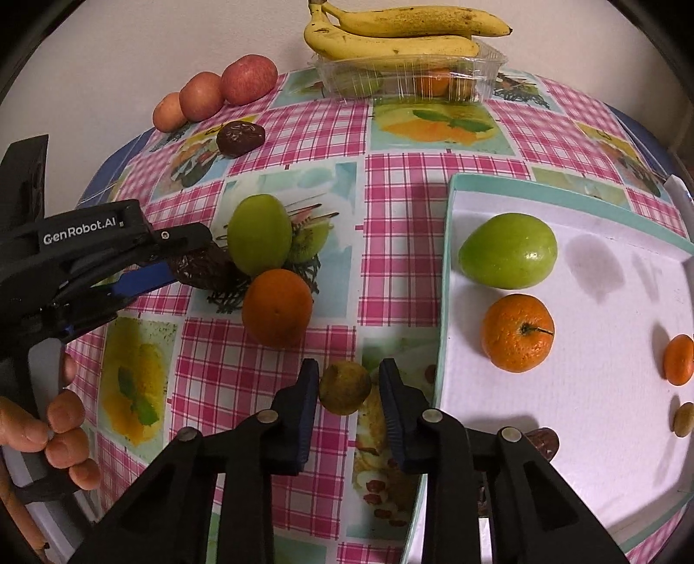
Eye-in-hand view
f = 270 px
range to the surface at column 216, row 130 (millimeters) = 246
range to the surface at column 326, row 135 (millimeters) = 189
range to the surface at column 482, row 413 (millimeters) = 107
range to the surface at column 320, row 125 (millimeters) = 198
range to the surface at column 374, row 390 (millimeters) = 125
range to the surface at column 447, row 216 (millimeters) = 114
